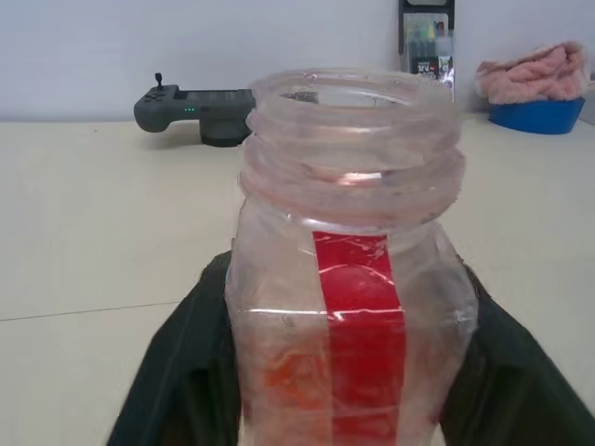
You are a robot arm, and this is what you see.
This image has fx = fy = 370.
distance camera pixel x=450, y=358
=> approx. 63 mm
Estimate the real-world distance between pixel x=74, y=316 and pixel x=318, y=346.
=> approx. 216 mm
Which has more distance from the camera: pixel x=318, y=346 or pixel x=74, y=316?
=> pixel x=74, y=316
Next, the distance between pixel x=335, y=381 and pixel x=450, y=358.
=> approx. 20 mm
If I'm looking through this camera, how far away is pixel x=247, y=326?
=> approx. 62 mm
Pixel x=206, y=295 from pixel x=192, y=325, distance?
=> approx. 8 mm
